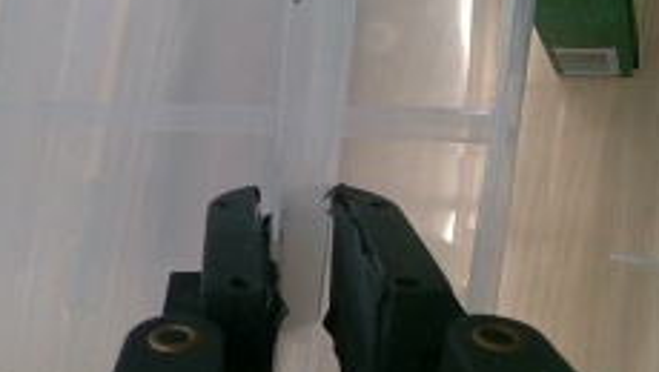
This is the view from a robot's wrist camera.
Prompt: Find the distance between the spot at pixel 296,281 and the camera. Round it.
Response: about 0.11 m

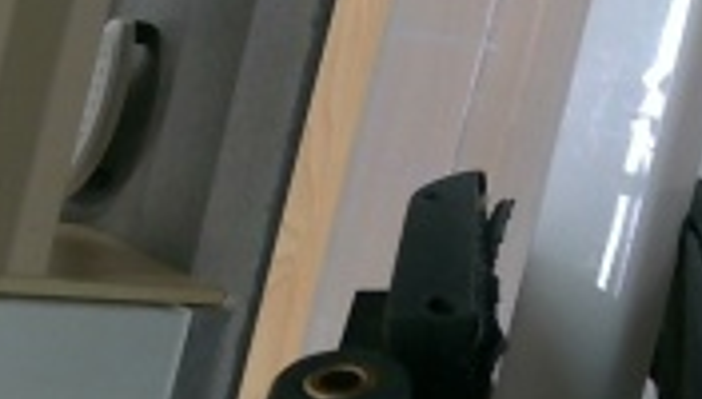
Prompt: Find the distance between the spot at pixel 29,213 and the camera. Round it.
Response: about 1.40 m

